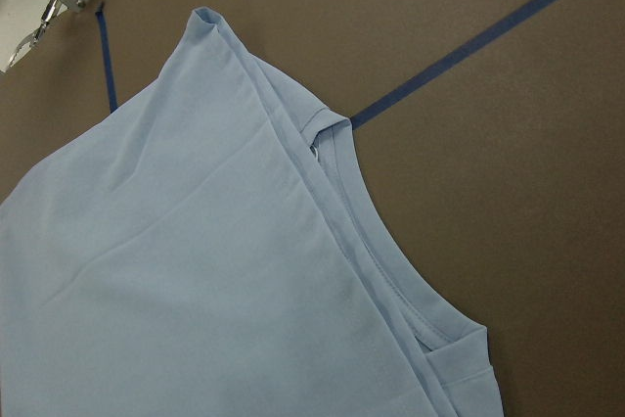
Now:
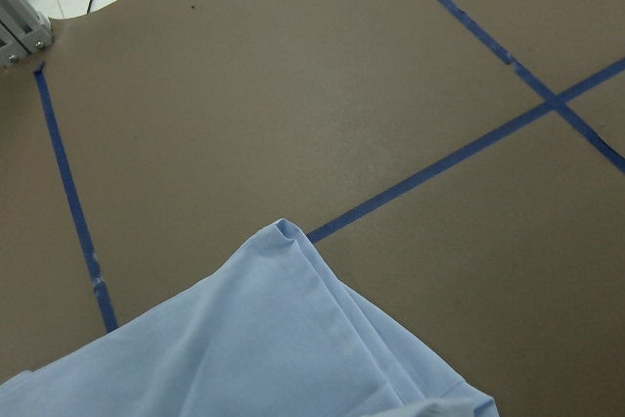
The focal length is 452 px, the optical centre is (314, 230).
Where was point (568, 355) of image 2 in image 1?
[596, 286]
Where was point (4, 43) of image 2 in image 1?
out of view
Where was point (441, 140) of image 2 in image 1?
[470, 18]
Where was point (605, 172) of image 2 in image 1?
out of view
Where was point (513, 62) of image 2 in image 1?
out of view
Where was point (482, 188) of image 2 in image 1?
[514, 73]
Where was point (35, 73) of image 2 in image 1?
[99, 14]
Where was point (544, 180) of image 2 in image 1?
[602, 53]
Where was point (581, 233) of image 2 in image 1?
out of view
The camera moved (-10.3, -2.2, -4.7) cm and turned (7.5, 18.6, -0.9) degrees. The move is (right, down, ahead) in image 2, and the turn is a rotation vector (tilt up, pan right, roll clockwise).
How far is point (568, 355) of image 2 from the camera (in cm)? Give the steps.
Match in image 1: (596, 286)
Lens distortion: small
With the camera's turn undone = (596, 286) rotated by (-7.5, -18.6, 0.9) degrees = (424, 339)
Shift in x = 424 - 568 = -144 px
Pixels from centre = 424 - 314 = 110 px
Depth = (focal length · move right - pixels from centre · move ahead) / shift = (452 · (-10.3) - 110 · (-4.7)) / (-144) = (-4655.6 - (-517)) / (-144) = -4138.6 / (-144) = 28.7 cm
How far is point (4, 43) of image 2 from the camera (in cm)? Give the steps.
Match in image 1: out of view, so can't triangulate
Depth by eye ≈ 49.2 cm
